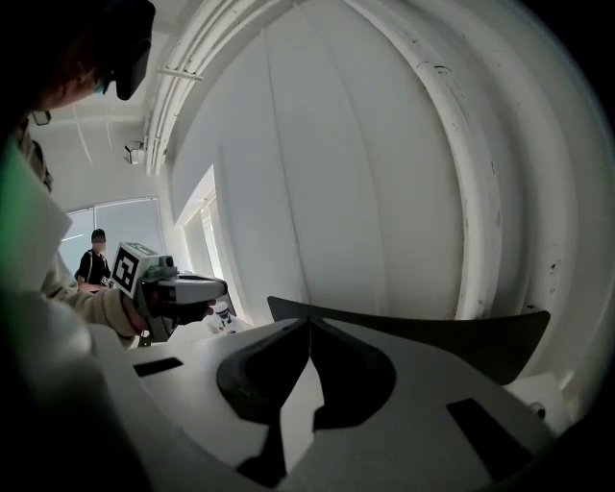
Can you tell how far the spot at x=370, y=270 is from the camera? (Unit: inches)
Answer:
About 15.3 inches.
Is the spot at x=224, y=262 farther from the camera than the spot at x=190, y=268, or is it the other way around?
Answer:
The spot at x=190, y=268.
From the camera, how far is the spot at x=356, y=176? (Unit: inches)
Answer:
About 14.3 inches.
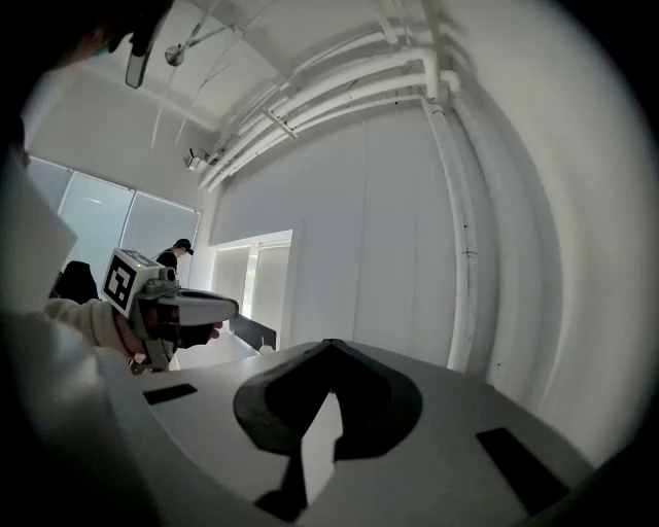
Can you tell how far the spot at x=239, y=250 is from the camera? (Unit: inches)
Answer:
About 73.5 inches.
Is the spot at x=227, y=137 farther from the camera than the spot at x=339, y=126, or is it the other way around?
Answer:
The spot at x=227, y=137.
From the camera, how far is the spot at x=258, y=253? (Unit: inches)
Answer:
About 63.7 inches.
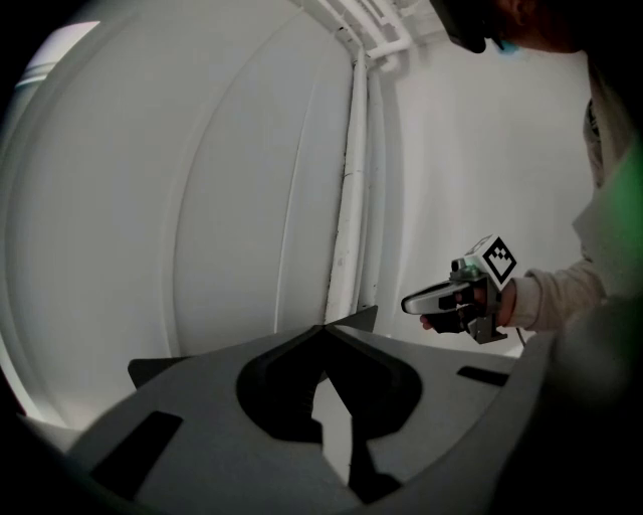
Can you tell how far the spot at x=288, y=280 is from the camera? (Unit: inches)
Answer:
About 18.1 inches.
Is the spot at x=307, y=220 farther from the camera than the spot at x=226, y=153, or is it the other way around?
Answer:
The spot at x=307, y=220.
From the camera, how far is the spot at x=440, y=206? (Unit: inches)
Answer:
About 26.6 inches.
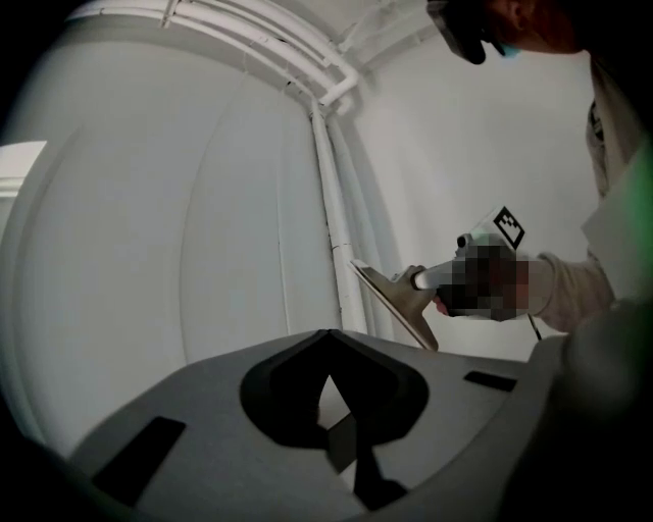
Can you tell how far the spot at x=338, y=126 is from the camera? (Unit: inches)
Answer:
About 42.3 inches.
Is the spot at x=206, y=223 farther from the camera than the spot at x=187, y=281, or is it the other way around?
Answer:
The spot at x=206, y=223.
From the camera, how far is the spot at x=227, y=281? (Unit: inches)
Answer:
About 13.4 inches.
